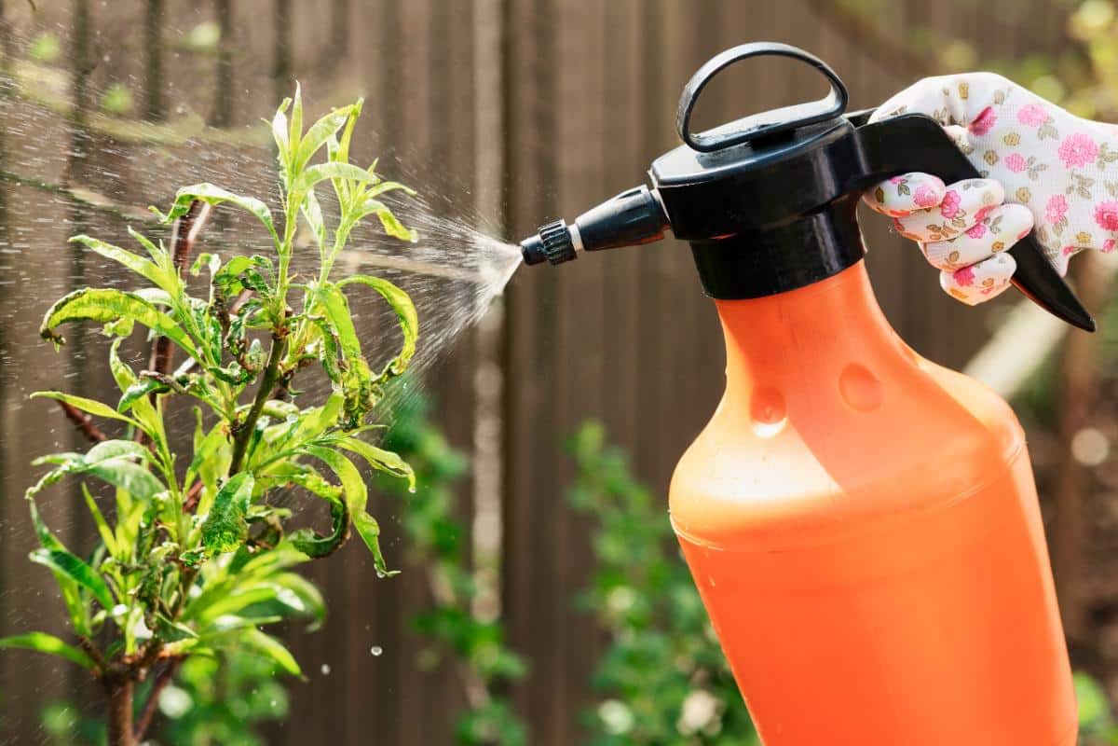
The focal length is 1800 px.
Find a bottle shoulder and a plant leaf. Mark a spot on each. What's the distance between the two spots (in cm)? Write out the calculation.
Bottle shoulder: pixel (840, 450), depth ≈ 67.1 cm
Plant leaf: pixel (112, 313), depth ≈ 61.5 cm
Offset in the image plane ≈ 26.3 cm
Depth offset = 67.1 - 61.5 = 5.6 cm
Straight-line distance = √(offset in the image plane² + depth offset²) = √(26.3² + 5.6²) = 26.9 cm
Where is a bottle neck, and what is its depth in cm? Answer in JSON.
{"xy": [807, 338], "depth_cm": 69.3}
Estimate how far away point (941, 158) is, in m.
0.694
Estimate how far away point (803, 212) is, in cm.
67.0
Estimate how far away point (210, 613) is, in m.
0.681
